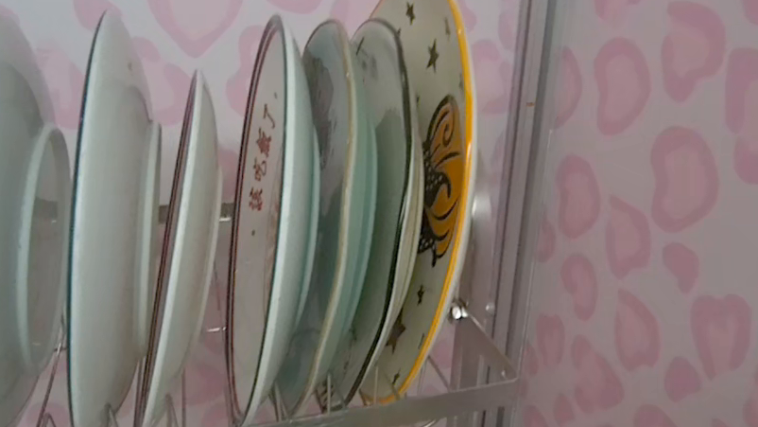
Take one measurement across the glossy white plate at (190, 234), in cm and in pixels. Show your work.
True size ≈ 12.7 cm
Opposite edges: (163, 408), (213, 101)
Apparent size = √((213 − 163)² + (408 − 101)²) = 311 px
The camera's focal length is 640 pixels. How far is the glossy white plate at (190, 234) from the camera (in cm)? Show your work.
Distance from the camera = focal length × true size ÷ apparent size = 640 × 12.7 ÷ 311 = 26.1 cm
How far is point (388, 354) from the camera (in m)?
0.29
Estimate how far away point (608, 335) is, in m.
0.57
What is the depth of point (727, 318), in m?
0.44
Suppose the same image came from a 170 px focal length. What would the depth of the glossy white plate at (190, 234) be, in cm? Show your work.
Distance from the camera = focal length × true size ÷ apparent size = 170 × 12.7 ÷ 311 = 6.9 cm
